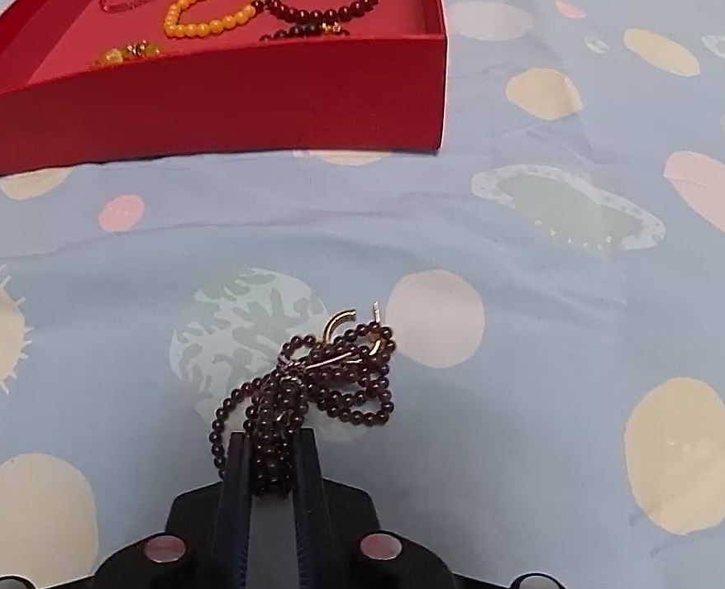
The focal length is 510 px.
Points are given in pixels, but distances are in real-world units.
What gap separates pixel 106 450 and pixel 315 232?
0.095m

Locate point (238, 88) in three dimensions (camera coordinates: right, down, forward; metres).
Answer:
(-0.041, -0.072, 0.165)

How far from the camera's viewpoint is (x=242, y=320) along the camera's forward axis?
0.506ft

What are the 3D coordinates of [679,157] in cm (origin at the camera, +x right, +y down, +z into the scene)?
(13.9, -5.9, 18.5)

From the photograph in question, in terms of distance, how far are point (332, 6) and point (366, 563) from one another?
271mm

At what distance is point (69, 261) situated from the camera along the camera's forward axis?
0.161 meters

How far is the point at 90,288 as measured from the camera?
0.159 m

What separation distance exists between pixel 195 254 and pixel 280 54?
0.072m

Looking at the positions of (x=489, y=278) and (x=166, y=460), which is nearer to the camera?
(x=166, y=460)

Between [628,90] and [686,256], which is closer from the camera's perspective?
[686,256]

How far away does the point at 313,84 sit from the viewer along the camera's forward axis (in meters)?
0.162

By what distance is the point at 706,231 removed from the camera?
16.6 centimetres

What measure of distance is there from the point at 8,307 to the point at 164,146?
0.089m

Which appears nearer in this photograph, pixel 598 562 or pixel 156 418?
pixel 598 562

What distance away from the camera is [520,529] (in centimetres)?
12.0

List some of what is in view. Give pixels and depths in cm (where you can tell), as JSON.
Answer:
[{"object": "red tray", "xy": [187, 131], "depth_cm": 18.4}, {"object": "dark red bead necklace", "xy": [312, 391]}]

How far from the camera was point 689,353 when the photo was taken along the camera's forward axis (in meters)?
0.142

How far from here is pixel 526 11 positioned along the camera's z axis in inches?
9.62
